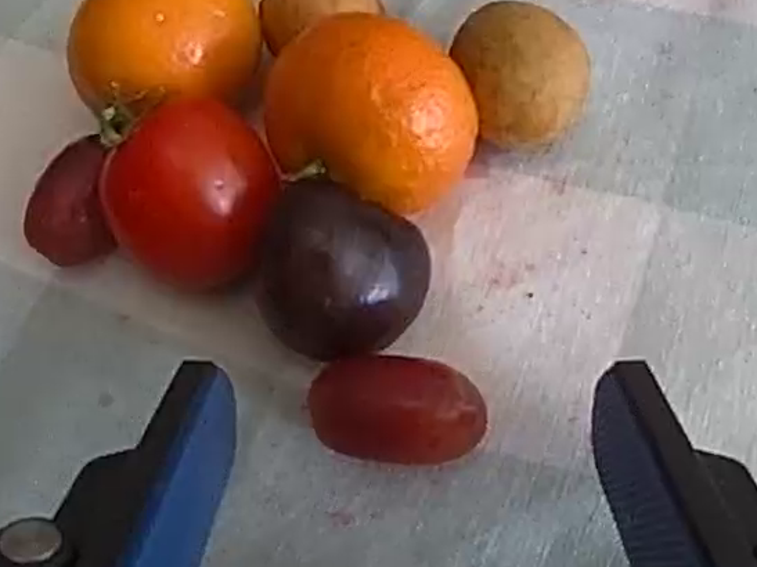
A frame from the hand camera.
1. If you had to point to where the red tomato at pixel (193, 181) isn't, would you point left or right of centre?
right
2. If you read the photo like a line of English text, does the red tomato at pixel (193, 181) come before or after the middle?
before
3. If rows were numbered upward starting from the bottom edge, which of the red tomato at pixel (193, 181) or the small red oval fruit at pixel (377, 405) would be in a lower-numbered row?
the small red oval fruit
